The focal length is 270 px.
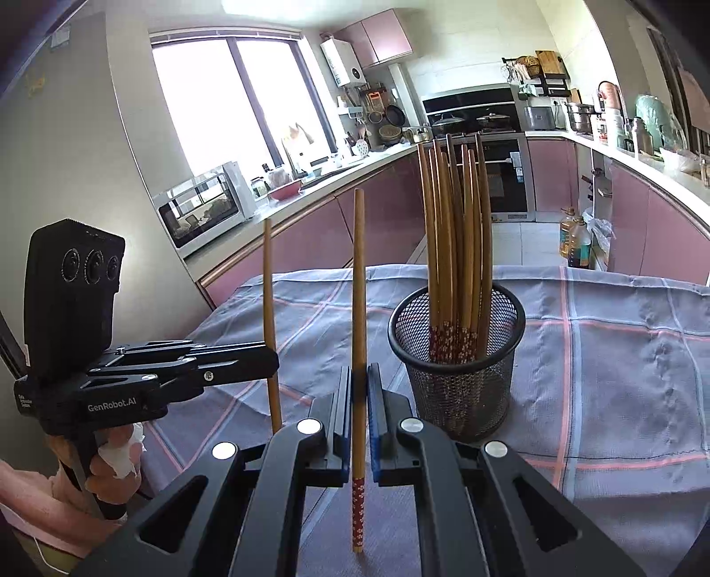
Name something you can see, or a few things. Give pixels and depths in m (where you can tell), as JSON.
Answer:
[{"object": "black mesh holder", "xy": [457, 355]}, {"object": "microwave", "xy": [204, 209], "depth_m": 0.800}]

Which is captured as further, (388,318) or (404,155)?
(404,155)

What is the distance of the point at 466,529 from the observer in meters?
0.039

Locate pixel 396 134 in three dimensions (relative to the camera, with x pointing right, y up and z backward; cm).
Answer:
(38.7, 169.3, -226.0)

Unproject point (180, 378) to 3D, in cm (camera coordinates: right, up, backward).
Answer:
(-8.1, -3.3, -10.4)

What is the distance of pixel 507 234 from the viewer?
1.847 meters

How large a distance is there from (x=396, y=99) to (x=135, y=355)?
9.777 feet

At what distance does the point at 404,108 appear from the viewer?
2.159 meters

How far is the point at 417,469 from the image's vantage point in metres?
0.064

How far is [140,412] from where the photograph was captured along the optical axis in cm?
8.1

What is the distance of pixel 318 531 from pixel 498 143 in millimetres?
2330

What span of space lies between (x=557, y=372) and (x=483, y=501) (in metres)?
0.196

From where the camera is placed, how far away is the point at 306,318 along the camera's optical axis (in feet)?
1.297

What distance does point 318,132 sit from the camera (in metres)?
1.957

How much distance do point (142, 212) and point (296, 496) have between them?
0.643 metres

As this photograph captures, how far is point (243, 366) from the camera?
12.9 centimetres

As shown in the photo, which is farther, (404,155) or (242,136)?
(404,155)

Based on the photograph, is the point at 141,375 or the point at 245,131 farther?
the point at 245,131
